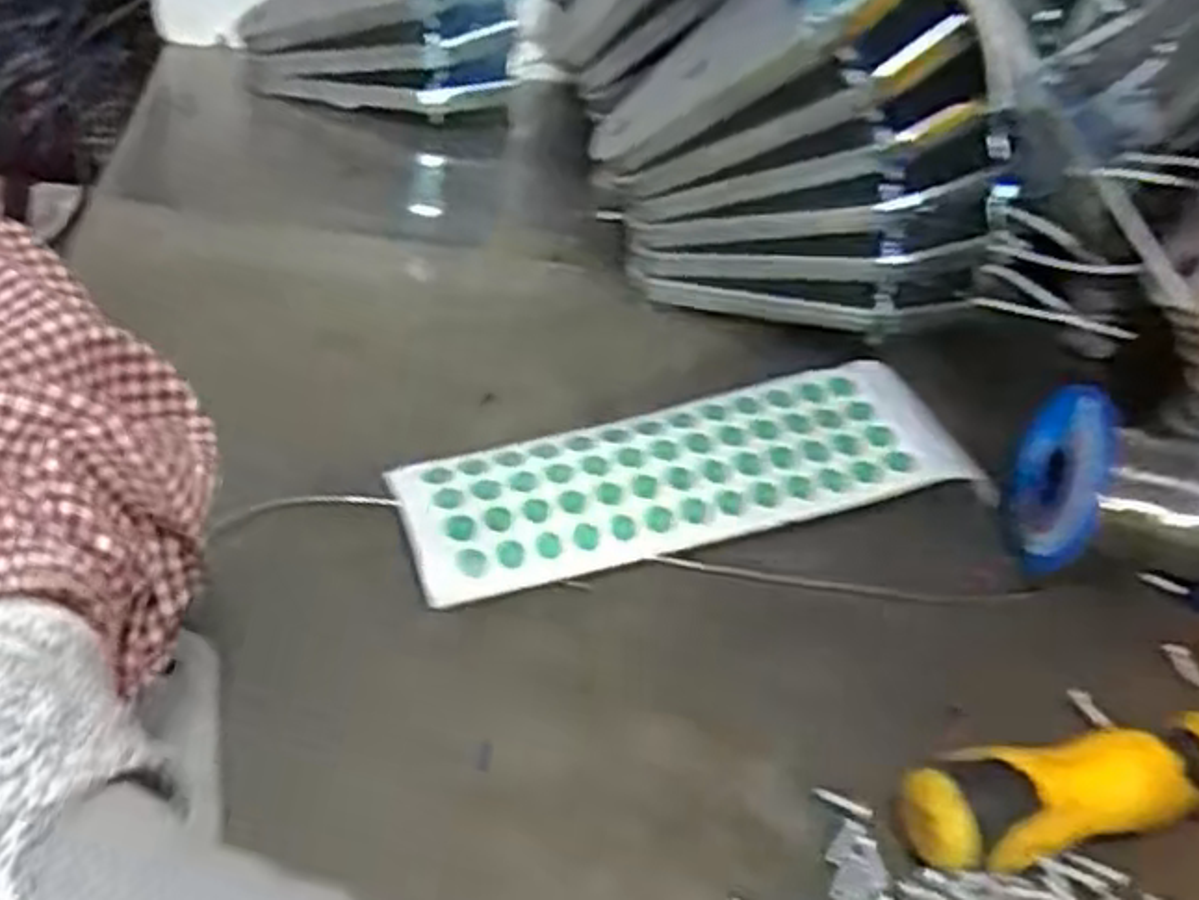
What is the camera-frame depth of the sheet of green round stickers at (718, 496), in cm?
39.4
